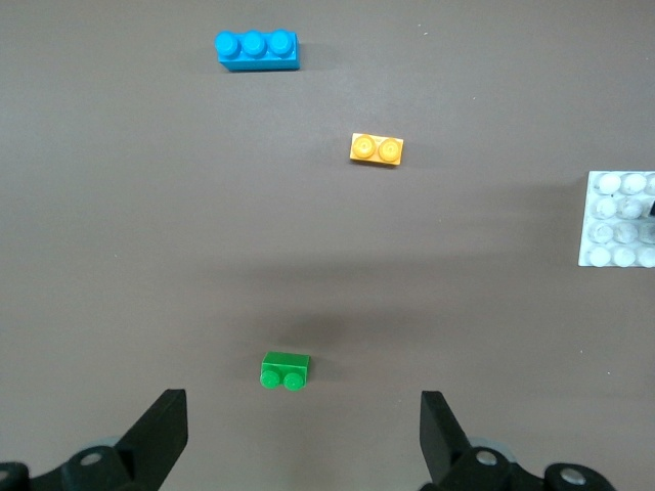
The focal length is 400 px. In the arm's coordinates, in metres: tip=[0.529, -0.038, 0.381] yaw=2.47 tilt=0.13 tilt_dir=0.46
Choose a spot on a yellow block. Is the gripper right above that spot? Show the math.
Yellow block: pixel (377, 149)
Where the gripper would land: (338, 236)
Offset right in the picture ≈ 0.050 m
Offset up in the picture ≈ 0.112 m
Picture right, in the arm's axes = (cos(yaw), sin(yaw)) = (cos(2.47), sin(2.47)) = (-0.783, 0.622)
Picture up, in the arm's axes = (-sin(yaw), cos(yaw)) = (-0.622, -0.783)
Move = offset right × picture right + offset up × picture up = 0.050 × (-0.783, 0.622) + 0.112 × (-0.622, -0.783) = (-0.109, -0.057) m
Target = tip + move = (0.529, -0.038) + (-0.109, -0.057) = (0.420, -0.095) m
Length of the move = √((-0.109)² + (-0.057)²) = 0.123 m
Lined up (within 0.02 m)? 0.123 ≥ 0.02, so no
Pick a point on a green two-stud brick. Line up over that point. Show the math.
Green two-stud brick: pixel (285, 370)
Where the gripper would land: (338, 236)
Offset right in the picture ≈ -0.076 m
Offset up in the picture ≈ -0.179 m
Picture right, in the arm's axes = (cos(yaw), sin(yaw)) = (cos(2.47), sin(2.47)) = (-0.783, 0.622)
Picture up, in the arm's axes = (-sin(yaw), cos(yaw)) = (-0.622, -0.783)
Move = offset right × picture right + offset up × picture up = -0.076 × (-0.783, 0.622) + (-0.179) × (-0.622, -0.783) = (0.171, 0.093) m
Target = tip + move = (0.529, -0.038) + (0.171, 0.093) = (0.700, 0.055) m
Length of the move = √(0.171² + 0.093²) = 0.195 m
Already lined up (within 0.02 m)? 0.195 ≥ 0.02, so no
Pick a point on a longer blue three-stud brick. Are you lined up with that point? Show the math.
Longer blue three-stud brick: pixel (257, 48)
Where the gripper would land: (338, 236)
Offset right in the picture ≈ -0.089 m
Offset up in the picture ≈ 0.231 m
Picture right, in the arm's axes = (cos(yaw), sin(yaw)) = (cos(2.47), sin(2.47)) = (-0.783, 0.622)
Picture up, in the arm's axes = (-sin(yaw), cos(yaw)) = (-0.622, -0.783)
Move = offset right × picture right + offset up × picture up = -0.089 × (-0.783, 0.622) + 0.231 × (-0.622, -0.783) = (-0.074, -0.236) m
Target = tip + move = (0.529, -0.038) + (-0.074, -0.236) = (0.455, -0.274) m
Length of the move = √((-0.074)² + (-0.236)²) = 0.247 m
Lined up (within 0.02 m)? 0.247 ≥ 0.02, so no
